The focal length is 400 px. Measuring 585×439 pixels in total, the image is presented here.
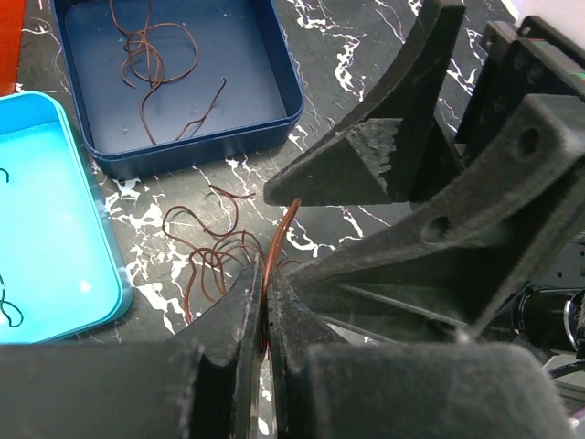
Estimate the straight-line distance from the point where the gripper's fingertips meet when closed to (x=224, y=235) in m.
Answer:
0.216

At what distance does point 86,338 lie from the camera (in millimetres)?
315

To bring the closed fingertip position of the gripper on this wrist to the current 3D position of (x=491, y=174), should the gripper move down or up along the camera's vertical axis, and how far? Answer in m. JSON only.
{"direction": "up", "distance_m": 0.031}

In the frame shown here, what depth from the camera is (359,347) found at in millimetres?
34

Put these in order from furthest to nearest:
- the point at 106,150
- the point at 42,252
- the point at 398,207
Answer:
the point at 398,207 > the point at 106,150 > the point at 42,252

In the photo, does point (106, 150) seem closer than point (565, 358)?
Yes

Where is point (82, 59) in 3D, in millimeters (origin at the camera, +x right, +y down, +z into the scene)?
(-196, -149, 356)

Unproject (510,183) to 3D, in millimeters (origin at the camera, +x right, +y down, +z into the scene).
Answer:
(55, -9, 102)

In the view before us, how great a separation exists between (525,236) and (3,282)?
0.359 m

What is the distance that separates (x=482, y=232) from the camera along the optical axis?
0.112 metres

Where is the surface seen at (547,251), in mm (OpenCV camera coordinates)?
(70, 9, 112)

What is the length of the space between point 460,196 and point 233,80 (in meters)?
0.321

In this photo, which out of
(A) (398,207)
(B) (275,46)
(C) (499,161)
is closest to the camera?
(C) (499,161)

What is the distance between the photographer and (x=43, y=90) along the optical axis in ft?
1.132

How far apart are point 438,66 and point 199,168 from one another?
246mm

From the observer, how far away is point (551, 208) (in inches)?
4.05

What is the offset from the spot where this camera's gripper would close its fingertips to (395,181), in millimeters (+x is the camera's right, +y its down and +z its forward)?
(65, -39, 63)

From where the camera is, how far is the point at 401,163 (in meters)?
0.204

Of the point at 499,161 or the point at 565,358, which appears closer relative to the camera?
the point at 499,161

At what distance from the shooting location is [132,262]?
33.5cm

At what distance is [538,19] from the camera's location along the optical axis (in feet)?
0.449

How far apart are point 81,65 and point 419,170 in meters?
0.322

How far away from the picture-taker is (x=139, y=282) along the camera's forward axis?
333mm

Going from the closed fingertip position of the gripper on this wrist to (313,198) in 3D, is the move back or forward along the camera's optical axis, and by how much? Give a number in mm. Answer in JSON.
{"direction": "forward", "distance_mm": 65}

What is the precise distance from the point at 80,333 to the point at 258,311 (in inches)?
10.89

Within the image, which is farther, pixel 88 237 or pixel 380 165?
pixel 88 237

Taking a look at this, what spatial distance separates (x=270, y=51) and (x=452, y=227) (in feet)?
1.079
